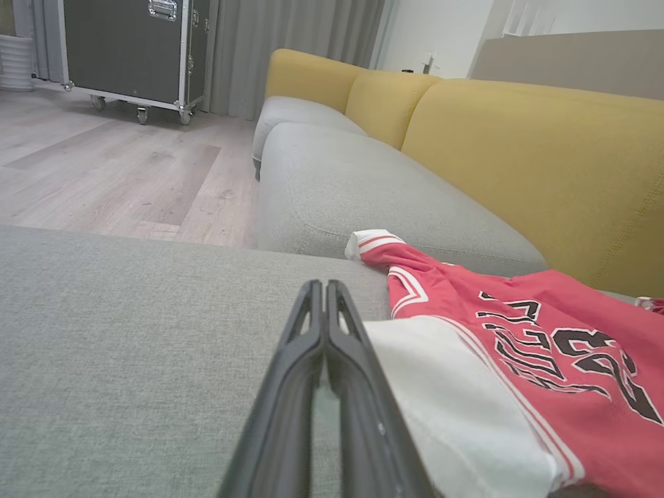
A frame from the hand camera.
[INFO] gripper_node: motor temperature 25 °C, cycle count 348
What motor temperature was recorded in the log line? The recorded motor temperature was 25 °C.
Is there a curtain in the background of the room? Yes, there is.
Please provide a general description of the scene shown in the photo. The photo shows an indoor space with a long sofa that has grey seats and yellow backrests. A red and white piece of fabric with dark lettering lies on the seat near a gripper. In the background, a dark case on wheels stands on a light wood-look floor in front of grey curtains.
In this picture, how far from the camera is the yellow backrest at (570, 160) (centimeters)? The yellow backrest at (570, 160) sits about 74cm away.
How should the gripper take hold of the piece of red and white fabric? Pinch a loose fold gently.
